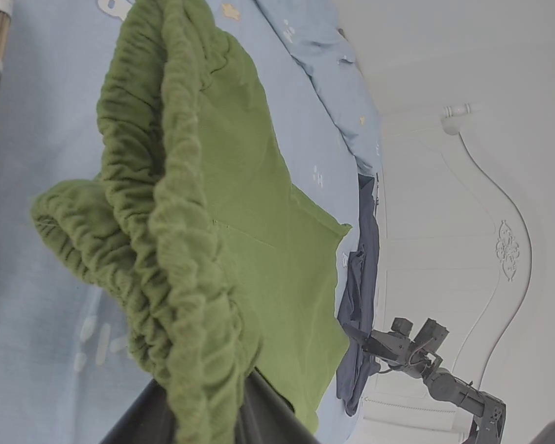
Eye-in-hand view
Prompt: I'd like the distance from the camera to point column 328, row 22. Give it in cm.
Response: 55

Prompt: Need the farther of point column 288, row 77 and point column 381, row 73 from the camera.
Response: point column 381, row 73

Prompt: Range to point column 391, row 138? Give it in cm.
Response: 129

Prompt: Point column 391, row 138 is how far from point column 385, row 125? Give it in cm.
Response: 10

